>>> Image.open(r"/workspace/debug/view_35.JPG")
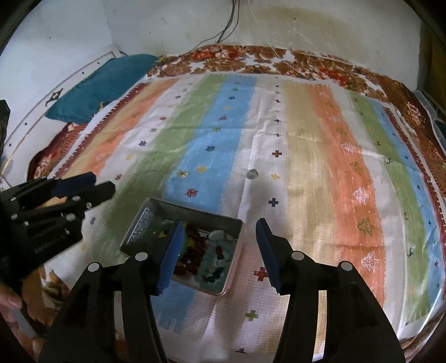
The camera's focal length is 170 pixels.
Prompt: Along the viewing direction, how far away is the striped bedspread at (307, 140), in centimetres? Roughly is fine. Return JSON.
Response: {"estimate_cm": 35}

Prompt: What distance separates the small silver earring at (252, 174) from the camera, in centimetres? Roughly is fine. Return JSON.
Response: {"estimate_cm": 31}

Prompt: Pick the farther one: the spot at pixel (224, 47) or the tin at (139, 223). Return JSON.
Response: {"estimate": "spot at pixel (224, 47)"}

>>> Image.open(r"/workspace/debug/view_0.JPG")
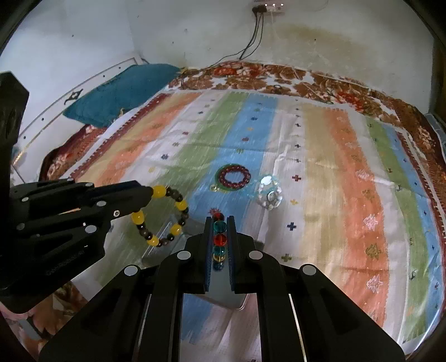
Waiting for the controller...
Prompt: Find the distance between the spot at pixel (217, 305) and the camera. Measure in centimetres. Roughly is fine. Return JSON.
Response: {"estimate_cm": 20}

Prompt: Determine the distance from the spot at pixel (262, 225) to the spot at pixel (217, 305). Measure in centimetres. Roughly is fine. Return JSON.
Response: {"estimate_cm": 15}

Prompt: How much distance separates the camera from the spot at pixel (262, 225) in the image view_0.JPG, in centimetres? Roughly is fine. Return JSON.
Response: {"estimate_cm": 28}

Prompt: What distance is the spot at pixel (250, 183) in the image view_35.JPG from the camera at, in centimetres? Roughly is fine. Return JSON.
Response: {"estimate_cm": 30}

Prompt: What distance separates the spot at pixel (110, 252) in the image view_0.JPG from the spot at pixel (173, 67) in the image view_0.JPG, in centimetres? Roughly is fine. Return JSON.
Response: {"estimate_cm": 105}

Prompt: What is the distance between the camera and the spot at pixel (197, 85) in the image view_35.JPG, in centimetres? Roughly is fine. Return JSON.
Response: {"estimate_cm": 57}

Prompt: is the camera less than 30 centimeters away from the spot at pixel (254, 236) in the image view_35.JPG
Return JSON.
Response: {"estimate": true}

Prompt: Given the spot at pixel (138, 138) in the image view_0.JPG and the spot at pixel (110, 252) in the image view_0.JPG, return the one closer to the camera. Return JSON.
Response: {"estimate": "spot at pixel (110, 252) in the image view_0.JPG"}

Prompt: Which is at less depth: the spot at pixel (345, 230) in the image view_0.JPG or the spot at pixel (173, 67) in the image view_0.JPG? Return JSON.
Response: {"estimate": "spot at pixel (345, 230) in the image view_0.JPG"}

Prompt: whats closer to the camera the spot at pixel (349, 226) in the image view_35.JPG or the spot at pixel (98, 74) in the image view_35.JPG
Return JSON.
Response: {"estimate": "spot at pixel (349, 226) in the image view_35.JPG"}

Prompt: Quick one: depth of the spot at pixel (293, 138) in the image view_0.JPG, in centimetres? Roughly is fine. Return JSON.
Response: {"estimate_cm": 43}

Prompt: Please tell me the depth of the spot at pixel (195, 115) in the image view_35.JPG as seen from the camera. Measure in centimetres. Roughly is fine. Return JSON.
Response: {"estimate_cm": 45}

